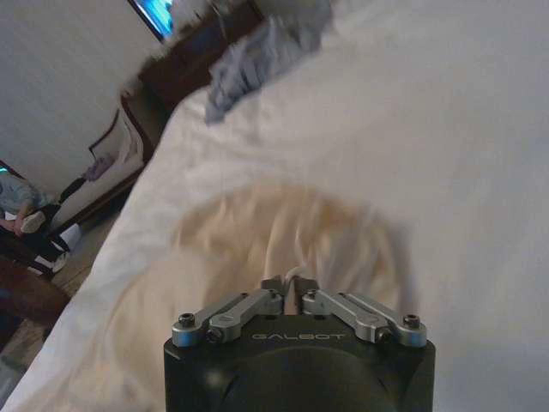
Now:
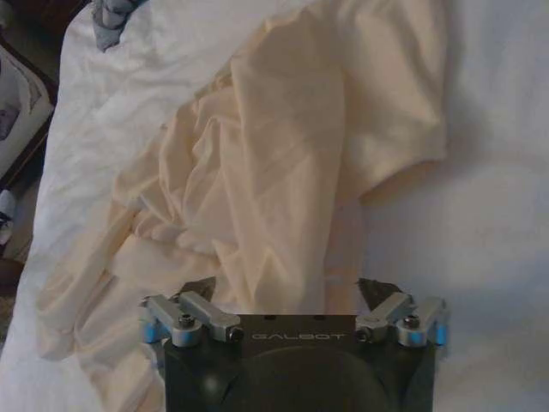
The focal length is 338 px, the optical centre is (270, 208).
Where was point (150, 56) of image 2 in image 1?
[252, 135]
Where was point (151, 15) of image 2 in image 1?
[259, 102]
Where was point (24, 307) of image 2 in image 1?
[56, 343]
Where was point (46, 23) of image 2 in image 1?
[163, 98]
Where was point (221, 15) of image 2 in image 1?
[330, 111]
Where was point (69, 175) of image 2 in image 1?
[144, 223]
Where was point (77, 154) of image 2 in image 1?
[158, 206]
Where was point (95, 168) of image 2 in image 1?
[171, 222]
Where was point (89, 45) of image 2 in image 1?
[196, 118]
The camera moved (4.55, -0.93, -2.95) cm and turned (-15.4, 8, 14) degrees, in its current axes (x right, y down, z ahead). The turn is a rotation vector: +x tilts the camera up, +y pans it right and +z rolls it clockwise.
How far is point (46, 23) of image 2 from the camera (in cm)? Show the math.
Same point in image 1: (163, 98)
Lens distortion: small
With the camera's turn undone = (163, 98) rotated by (15.4, -8, -14) degrees = (49, 18)
Disparity in y = 18 − 23 = -5 px, too small to triangulate
Estimated depth ≈ 243.3 cm
